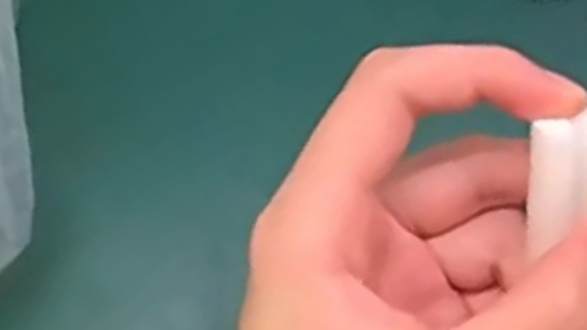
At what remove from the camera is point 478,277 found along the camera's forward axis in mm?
260

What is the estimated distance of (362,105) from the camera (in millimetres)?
234

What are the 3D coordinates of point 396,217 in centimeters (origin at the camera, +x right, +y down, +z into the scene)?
(2.4, 1.2, 25.9)

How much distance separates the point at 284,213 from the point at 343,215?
0.042ft

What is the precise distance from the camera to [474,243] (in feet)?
0.847

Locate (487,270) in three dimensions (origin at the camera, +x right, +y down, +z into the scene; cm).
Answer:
(4.5, 2.5, 25.9)

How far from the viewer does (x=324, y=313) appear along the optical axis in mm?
232

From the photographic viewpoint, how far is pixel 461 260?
0.852ft

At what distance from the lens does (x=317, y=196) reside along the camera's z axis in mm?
236

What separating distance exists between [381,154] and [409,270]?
0.036m

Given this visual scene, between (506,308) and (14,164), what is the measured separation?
5.25 inches

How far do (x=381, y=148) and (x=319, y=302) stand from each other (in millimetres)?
35

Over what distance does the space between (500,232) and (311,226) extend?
0.162 ft

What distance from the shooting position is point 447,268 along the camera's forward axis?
0.857 ft

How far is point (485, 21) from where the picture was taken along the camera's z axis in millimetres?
344

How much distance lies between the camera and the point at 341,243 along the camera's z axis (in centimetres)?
23.4

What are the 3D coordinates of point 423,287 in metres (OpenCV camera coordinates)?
(0.030, 0.028, 0.258)
